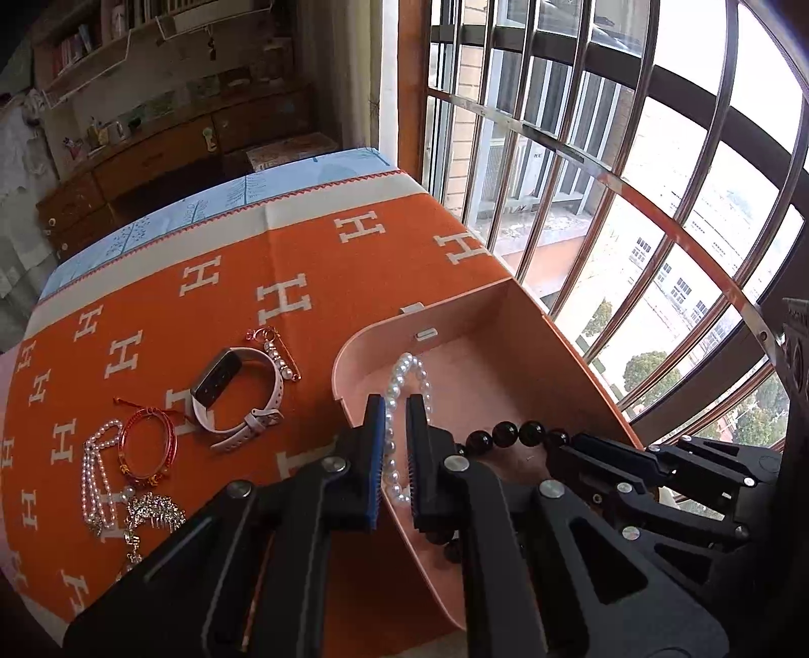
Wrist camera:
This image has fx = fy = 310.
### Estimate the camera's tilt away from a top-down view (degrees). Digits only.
37

